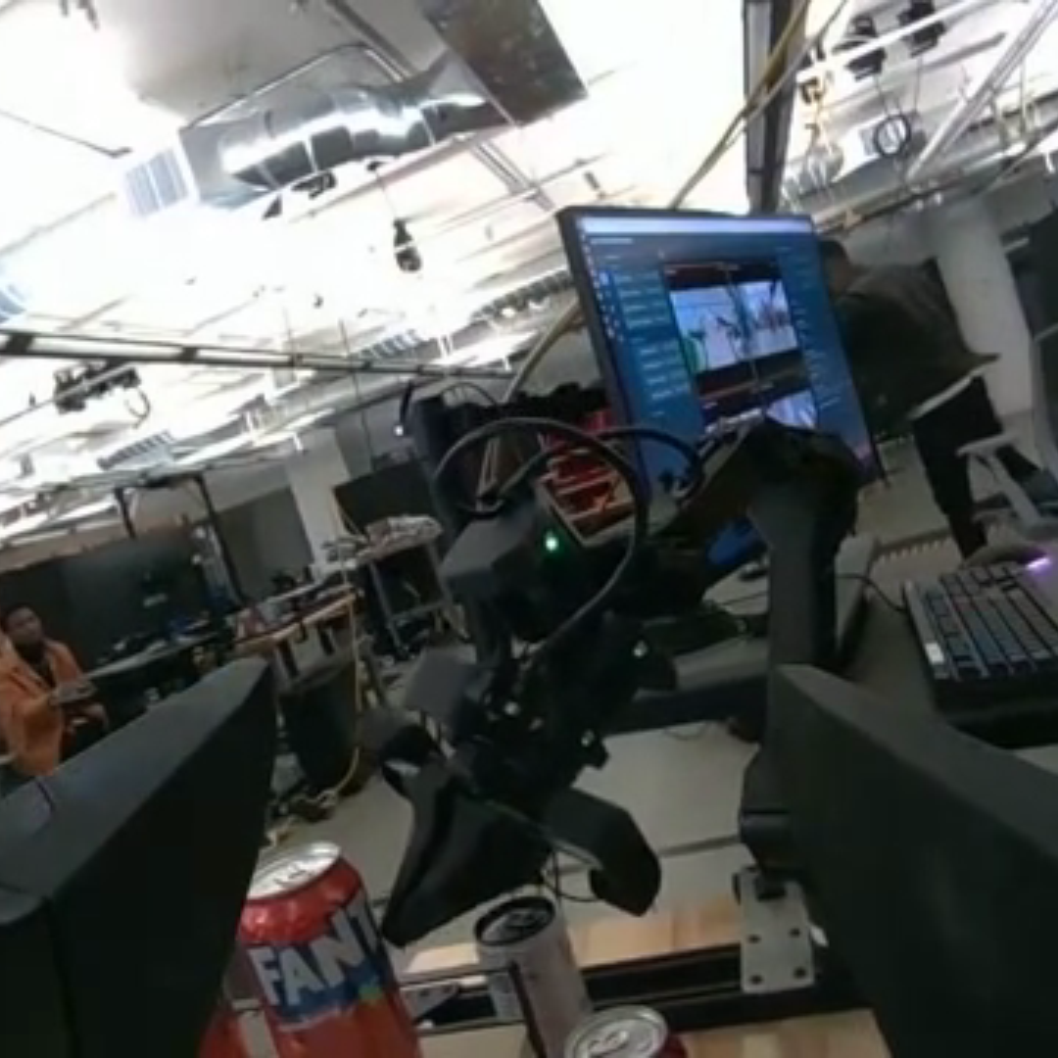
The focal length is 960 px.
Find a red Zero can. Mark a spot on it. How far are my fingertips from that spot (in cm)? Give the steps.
Where the fingertips would meet: at (525, 704), depth ≈ 11.0 cm
Red Zero can: at (307, 927), depth ≈ 45.3 cm
Forward = object depth - fingertip depth = 45.3 - 11.0 = 34.3 cm
Right of the fingertips ≈ -7.2 cm
Down from the fingertips ≈ 16.7 cm
Straight-line distance = √(forward² + right² + down²) = √(34.3² + (-7.2)² + 16.7²) = 38.8 cm
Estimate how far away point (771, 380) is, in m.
1.247
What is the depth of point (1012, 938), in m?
0.067
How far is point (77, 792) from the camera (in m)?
0.073
